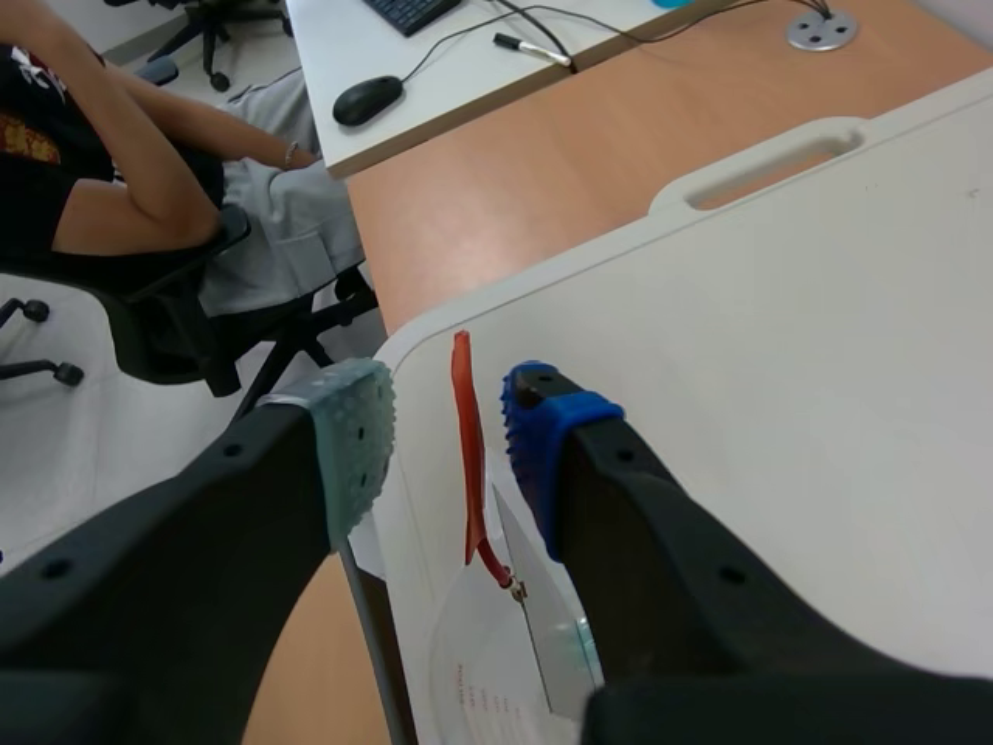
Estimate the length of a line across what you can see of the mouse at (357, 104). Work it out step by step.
Physical span ≈ 10.4 cm
Edge pixels: (335, 120), (398, 77)
Span in pixels = √((398 − 335)² + (120 − 77)²) = 76 px
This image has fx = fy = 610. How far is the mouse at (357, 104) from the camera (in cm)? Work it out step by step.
Distance from the camera = focal length × physical span ÷ span in pixels = 610 × 10.4 ÷ 76 = 83.5 cm
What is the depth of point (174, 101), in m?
1.021
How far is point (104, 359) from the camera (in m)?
1.831
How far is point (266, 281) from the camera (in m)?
1.029
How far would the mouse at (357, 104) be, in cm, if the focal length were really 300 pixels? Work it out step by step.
Distance from the camera = focal length × physical span ÷ span in pixels = 300 × 10.4 ÷ 76 = 41.1 cm
